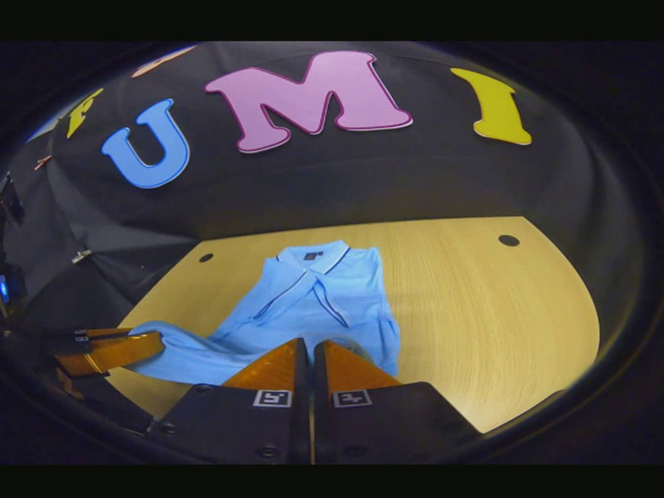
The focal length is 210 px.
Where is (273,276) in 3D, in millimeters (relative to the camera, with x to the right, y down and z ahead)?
(-134, 71, 467)

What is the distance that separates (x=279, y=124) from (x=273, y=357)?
1.537ft

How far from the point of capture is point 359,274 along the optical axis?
43.3cm

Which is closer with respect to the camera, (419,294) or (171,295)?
(419,294)

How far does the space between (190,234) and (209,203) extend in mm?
215

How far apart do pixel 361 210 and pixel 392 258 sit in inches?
7.49

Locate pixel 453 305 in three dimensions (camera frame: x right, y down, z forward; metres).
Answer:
(0.224, 0.107, 0.313)

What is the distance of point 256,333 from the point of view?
33.1 cm

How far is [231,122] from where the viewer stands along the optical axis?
340mm

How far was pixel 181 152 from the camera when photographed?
38.0cm

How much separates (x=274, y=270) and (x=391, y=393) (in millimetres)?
454

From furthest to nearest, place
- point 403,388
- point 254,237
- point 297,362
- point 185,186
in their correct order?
point 254,237
point 185,186
point 297,362
point 403,388

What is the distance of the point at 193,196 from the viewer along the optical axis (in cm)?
51.7

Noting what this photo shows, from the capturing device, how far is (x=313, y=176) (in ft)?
1.59

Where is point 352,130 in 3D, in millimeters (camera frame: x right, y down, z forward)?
(53, -290, 373)

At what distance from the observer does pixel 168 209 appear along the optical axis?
53.2 cm

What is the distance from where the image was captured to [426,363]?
0.764 feet

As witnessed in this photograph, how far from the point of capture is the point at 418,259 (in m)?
0.44

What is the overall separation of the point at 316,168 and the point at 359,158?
0.349 ft

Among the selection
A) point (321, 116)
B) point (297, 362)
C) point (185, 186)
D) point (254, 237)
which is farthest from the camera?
point (254, 237)

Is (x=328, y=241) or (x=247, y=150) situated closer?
(x=247, y=150)

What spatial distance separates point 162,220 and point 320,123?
0.63 m
